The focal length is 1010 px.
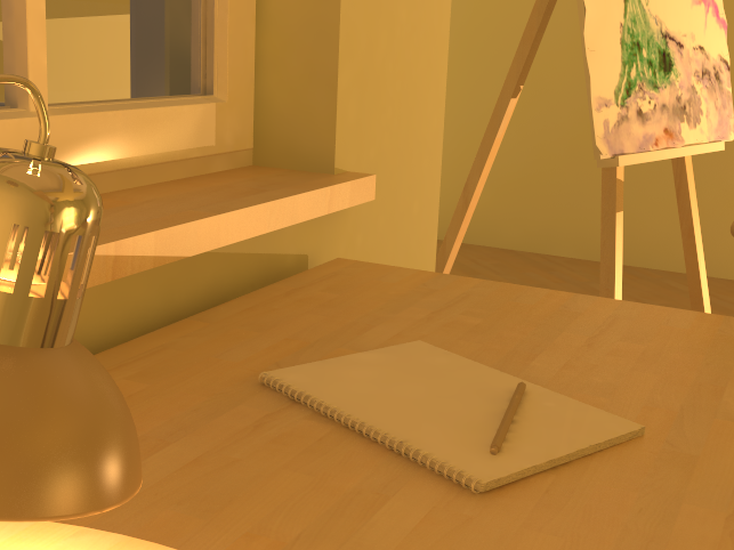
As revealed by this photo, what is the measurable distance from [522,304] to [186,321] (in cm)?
44

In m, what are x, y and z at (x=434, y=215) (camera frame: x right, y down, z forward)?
(0.13, -0.12, 1.98)

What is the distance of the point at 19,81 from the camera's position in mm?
386

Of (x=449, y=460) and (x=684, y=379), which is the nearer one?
(x=449, y=460)

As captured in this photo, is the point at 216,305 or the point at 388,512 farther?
the point at 216,305

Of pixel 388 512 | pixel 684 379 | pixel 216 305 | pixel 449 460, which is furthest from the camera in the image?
pixel 216 305

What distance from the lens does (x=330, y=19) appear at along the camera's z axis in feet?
4.97

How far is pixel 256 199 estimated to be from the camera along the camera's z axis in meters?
1.32

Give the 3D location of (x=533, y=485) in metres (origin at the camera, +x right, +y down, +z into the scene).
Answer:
(0.13, 0.16, 0.79)

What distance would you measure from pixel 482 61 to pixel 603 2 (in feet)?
7.05

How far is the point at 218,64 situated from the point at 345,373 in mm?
656

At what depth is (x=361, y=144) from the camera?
163cm

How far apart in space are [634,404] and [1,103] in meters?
0.76

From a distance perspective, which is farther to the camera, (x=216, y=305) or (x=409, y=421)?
(x=216, y=305)

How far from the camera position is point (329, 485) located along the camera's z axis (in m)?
0.78

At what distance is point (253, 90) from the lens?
61.3 inches

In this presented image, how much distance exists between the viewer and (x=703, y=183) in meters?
4.64

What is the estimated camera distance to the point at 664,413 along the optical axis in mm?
955

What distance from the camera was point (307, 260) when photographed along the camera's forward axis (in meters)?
1.52

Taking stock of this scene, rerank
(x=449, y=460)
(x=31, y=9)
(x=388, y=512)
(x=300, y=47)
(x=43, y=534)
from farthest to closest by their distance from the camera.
(x=300, y=47) → (x=31, y=9) → (x=449, y=460) → (x=388, y=512) → (x=43, y=534)

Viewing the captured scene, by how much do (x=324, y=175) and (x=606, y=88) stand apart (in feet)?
5.08

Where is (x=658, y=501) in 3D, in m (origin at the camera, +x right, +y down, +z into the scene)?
(0.22, 0.17, 0.77)

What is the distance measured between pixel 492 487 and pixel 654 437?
20cm
